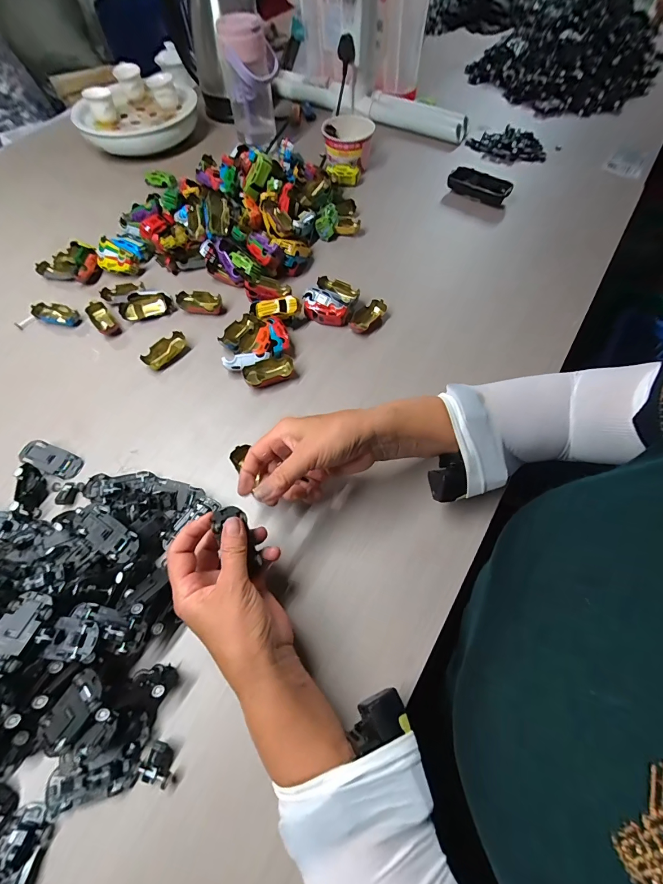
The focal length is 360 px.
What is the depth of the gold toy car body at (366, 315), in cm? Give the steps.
Edges: (352, 330), (386, 305)
Physical size ≈ 6.2 cm
Size in pixels = √((386 - 352)² + (330 - 305)²) = 42 px
Depth = focal length · physical size / size in pixels = 360 · 6.2 / 42 = 53.1 cm
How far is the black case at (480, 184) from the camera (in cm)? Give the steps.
Edges: (448, 175), (508, 197)
Physical size ≈ 11.1 cm
Size in pixels = √((508 - 448)² + (197 - 175)²) = 64 px
Depth = focal length · physical size / size in pixels = 360 · 11.1 / 64 = 62.4 cm
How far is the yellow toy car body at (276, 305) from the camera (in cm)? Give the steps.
Edges: (254, 314), (300, 304)
Physical size ≈ 6.5 cm
Size in pixels = √((300 - 254)² + (314 - 304)²) = 47 px
Depth = focal length · physical size / size in pixels = 360 · 6.5 / 47 = 49.8 cm
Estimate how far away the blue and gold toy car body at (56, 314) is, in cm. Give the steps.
Edges: (31, 309), (82, 319)
Physical size ≈ 7.7 cm
Size in pixels = √((82 - 31)² + (319 - 309)²) = 52 px
Depth = focal length · physical size / size in pixels = 360 · 7.7 / 52 = 53.3 cm
